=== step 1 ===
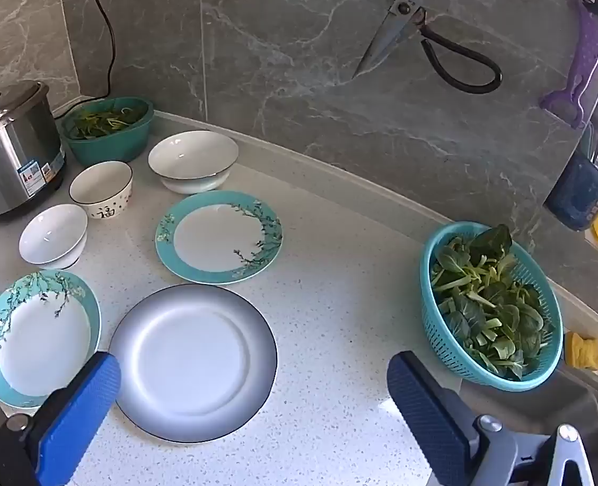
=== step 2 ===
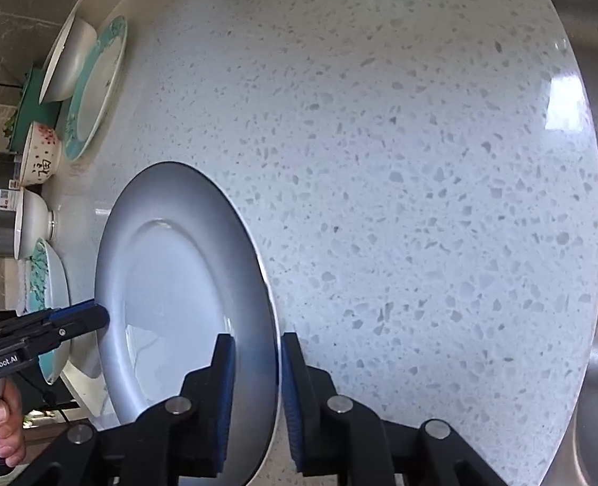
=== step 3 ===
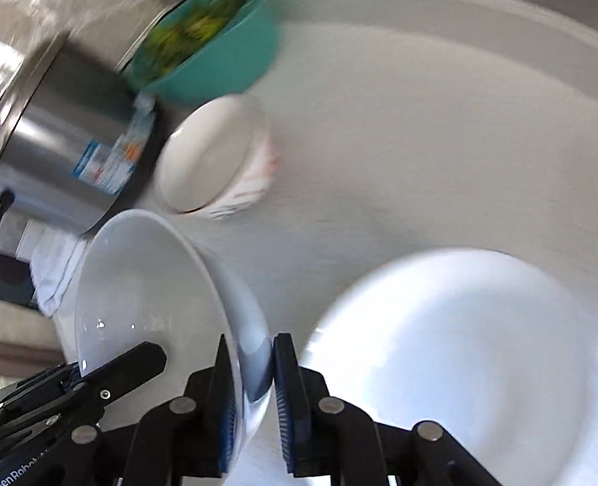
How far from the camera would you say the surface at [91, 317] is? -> approx. 0.145 m
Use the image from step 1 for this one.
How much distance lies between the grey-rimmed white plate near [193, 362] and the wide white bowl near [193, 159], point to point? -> approx. 0.357 m
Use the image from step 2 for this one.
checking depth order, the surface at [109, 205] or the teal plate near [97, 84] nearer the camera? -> the surface at [109, 205]
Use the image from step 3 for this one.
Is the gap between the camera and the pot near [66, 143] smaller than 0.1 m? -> no
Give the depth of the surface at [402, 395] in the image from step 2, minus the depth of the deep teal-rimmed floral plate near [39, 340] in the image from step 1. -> -0.197 m
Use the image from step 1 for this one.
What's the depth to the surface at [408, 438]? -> approx. 0.284 m
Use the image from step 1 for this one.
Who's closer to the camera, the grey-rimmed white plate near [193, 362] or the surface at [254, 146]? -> the grey-rimmed white plate near [193, 362]
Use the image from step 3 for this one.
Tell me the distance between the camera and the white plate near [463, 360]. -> approx. 0.144 m
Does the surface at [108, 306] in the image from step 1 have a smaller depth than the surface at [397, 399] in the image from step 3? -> no
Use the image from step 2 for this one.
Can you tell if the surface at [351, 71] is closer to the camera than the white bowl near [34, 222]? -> yes
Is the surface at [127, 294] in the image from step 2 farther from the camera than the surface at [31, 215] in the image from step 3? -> no
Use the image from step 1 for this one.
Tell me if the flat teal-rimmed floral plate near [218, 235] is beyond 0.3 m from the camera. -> yes
